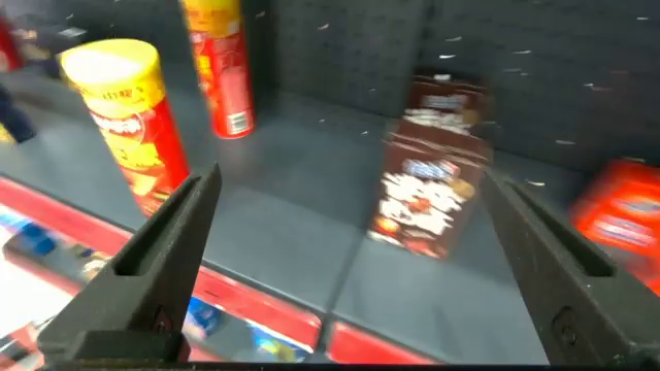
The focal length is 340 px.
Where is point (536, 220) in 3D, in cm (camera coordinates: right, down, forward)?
(5.8, 1.0, 9.4)

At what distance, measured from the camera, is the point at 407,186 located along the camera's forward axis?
365mm

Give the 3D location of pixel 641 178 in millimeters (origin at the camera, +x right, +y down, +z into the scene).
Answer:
(373, -7, 401)

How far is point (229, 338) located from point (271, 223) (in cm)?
38.7

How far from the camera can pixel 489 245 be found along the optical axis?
40.3cm

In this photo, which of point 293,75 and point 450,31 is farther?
point 293,75

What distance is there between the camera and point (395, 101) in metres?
0.525

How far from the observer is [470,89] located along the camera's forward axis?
1.474 feet

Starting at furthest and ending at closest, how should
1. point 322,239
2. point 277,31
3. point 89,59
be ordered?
point 277,31, point 322,239, point 89,59

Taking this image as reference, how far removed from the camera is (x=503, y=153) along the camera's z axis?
0.503 meters

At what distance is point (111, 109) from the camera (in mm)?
296

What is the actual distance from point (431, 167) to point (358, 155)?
16.5cm

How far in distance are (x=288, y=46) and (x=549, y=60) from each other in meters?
0.358

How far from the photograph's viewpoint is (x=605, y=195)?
1.351 ft

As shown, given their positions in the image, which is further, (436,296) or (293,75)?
(293,75)

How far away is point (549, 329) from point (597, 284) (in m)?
0.018

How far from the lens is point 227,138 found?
0.518 m

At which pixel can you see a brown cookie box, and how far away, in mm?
(433, 166), 349 mm
